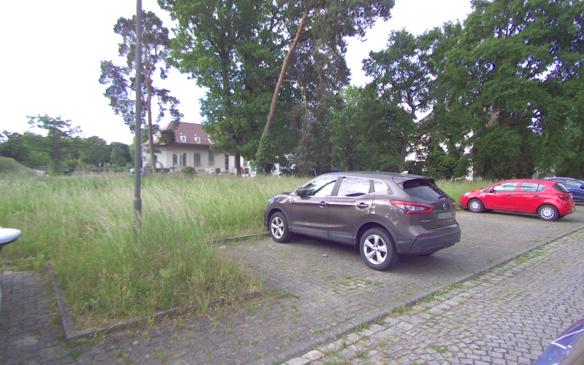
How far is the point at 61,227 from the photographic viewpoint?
6.03 metres

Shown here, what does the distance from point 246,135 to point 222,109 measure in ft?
11.1

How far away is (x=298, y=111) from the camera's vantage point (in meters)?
29.3

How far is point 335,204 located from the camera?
6103mm

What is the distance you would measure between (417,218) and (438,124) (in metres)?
33.5

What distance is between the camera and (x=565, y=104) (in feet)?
111

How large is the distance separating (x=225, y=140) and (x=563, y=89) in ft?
133

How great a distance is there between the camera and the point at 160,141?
139 feet

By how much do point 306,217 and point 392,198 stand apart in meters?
1.95

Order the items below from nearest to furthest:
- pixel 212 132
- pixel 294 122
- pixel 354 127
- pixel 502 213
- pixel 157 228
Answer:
pixel 157 228
pixel 502 213
pixel 294 122
pixel 212 132
pixel 354 127

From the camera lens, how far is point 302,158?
28321mm

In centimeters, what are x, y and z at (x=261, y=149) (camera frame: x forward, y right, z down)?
(3040, -277, -290)

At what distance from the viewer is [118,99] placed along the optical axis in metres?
43.7

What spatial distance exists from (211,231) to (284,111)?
24612mm

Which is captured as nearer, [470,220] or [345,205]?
[345,205]

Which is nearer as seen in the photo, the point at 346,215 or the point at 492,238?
the point at 346,215

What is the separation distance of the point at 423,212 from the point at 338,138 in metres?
57.0

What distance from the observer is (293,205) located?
23.2 ft

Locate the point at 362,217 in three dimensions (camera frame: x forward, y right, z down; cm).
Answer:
(571, 123, 59)

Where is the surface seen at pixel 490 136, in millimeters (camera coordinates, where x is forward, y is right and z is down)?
(38330, 23306, -5238)

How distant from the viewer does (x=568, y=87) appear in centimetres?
3479

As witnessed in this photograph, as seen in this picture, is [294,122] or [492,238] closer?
[492,238]

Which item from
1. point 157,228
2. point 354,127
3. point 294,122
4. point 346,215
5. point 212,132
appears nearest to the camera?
point 157,228
